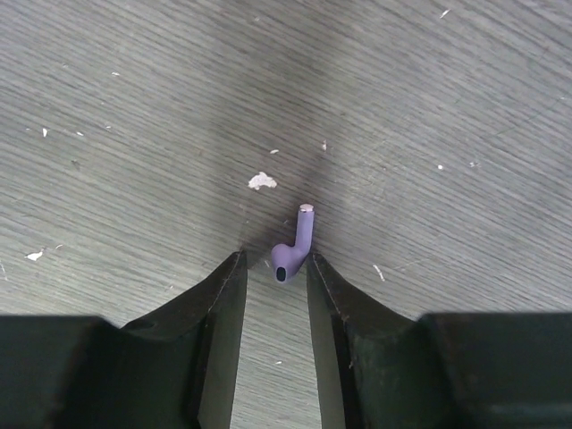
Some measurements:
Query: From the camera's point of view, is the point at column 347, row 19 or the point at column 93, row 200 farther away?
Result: point at column 93, row 200
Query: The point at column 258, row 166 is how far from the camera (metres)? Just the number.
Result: 0.133
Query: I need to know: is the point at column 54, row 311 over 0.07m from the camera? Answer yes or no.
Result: Yes.
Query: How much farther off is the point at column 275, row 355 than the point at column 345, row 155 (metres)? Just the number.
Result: 0.044
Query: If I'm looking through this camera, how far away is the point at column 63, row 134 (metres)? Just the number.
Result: 0.130
